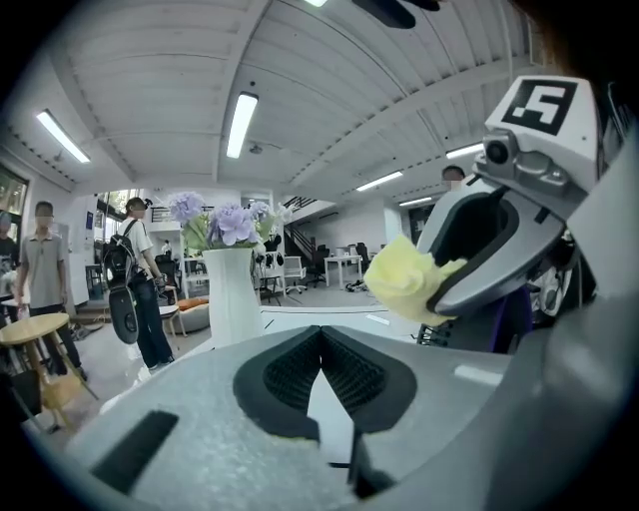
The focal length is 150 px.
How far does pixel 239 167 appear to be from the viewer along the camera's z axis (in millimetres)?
2710

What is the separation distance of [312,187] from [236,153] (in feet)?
8.483

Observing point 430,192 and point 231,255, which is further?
point 430,192

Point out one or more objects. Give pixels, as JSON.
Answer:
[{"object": "backpack", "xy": [118, 258]}]

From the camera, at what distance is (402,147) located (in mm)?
2386

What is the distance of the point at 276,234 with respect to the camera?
317.9 cm

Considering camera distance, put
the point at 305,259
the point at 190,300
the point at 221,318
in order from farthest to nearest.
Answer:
the point at 305,259
the point at 190,300
the point at 221,318

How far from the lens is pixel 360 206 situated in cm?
484.6

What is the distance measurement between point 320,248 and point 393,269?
4.031 metres

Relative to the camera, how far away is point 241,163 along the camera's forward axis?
2.588 metres

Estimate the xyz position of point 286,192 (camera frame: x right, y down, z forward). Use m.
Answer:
(-0.892, -1.559, 3.797)

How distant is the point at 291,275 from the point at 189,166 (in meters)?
3.145

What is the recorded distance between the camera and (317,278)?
4.042 metres

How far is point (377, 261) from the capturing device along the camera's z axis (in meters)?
0.106

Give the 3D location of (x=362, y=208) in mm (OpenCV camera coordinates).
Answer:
(1439, -1429, 4826)

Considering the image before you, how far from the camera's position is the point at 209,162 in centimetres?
227.5

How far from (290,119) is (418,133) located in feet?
7.051
